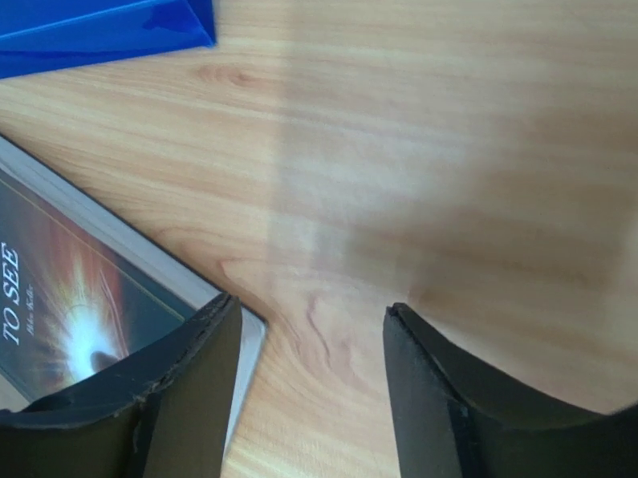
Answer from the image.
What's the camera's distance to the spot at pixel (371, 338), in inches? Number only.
6.6
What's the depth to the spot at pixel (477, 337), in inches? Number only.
5.8
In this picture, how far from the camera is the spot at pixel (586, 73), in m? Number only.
0.118
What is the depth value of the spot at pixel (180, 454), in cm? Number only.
8.8
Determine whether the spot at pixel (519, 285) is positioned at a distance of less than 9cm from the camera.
no
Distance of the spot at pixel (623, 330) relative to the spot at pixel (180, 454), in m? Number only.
0.108
